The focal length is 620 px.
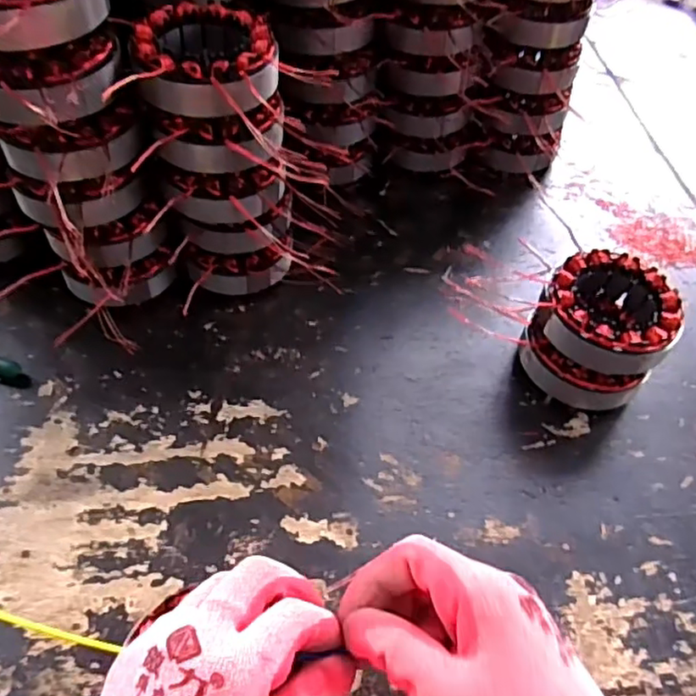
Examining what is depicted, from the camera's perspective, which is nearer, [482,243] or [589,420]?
[589,420]

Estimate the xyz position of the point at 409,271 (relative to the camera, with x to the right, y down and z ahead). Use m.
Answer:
(0.051, -0.064, 0.515)

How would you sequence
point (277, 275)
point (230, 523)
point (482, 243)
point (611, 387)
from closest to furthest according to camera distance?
point (230, 523) < point (611, 387) < point (277, 275) < point (482, 243)

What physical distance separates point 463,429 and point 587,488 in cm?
8.6

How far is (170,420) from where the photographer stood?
0.416m

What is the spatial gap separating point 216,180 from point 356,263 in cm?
15.3

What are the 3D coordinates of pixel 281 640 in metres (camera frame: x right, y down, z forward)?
(-0.026, 0.116, 0.249)

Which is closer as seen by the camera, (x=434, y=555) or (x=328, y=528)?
(x=434, y=555)

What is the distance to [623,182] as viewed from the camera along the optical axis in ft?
1.957

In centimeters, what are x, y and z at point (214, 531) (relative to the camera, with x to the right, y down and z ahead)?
(-8.0, 10.9, 37.1)

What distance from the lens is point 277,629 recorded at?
0.824ft

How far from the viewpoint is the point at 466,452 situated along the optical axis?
1.379ft

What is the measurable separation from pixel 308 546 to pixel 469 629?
0.432ft

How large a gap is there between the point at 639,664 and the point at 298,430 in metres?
0.235

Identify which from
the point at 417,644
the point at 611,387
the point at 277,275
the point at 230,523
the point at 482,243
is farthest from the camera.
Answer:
the point at 482,243

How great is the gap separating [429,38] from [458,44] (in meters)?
0.024

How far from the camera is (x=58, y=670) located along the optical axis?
1.048 ft

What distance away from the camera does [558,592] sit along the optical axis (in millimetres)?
367

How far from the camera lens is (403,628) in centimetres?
27.0

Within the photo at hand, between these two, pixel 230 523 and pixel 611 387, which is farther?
pixel 611 387

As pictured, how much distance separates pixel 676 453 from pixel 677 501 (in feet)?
0.117

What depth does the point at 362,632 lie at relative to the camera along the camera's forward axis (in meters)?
0.274

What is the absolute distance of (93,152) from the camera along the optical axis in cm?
36.5
